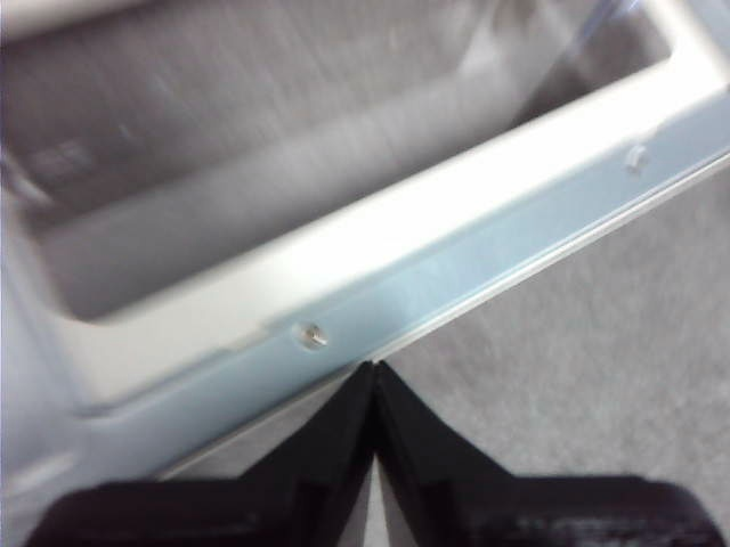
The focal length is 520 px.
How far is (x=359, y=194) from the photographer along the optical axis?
8.13 inches

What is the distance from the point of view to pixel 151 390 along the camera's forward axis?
0.422 ft

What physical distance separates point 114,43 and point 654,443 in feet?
0.856

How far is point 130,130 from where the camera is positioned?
0.635 ft

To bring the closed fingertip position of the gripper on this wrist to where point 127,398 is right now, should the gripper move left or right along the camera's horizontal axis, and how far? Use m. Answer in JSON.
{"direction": "left", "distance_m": 0.061}

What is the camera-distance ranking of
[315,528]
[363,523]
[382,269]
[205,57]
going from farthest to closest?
[205,57]
[382,269]
[363,523]
[315,528]

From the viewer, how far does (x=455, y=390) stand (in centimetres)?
19.4

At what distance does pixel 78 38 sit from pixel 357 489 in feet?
0.646

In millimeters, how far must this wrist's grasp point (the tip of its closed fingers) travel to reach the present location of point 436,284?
43

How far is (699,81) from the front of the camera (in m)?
0.192

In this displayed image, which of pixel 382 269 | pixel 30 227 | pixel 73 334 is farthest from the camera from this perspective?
pixel 30 227

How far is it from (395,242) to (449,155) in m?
0.082

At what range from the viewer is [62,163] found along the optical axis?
18.6 cm

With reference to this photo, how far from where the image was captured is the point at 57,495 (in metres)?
0.118

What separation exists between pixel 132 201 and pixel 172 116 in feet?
0.121

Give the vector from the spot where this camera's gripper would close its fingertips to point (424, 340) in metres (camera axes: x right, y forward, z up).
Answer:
(0.018, 0.073, 0.005)

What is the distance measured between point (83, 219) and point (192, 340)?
82mm

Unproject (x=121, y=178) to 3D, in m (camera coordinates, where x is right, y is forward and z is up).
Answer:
(-0.091, 0.189, 0.035)

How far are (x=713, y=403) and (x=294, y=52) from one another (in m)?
0.226

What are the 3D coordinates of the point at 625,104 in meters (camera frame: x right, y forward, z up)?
(0.089, 0.183, 0.060)

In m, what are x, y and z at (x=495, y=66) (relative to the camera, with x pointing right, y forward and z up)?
(0.055, 0.234, 0.094)

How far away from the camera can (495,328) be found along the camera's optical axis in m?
0.203

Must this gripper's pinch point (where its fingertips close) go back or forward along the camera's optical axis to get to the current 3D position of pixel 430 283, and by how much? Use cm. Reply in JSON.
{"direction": "forward", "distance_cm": 2.9}

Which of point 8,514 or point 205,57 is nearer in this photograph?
point 8,514

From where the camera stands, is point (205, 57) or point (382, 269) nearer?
point (382, 269)

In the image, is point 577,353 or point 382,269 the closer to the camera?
point 382,269

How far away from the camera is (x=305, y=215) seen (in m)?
0.200
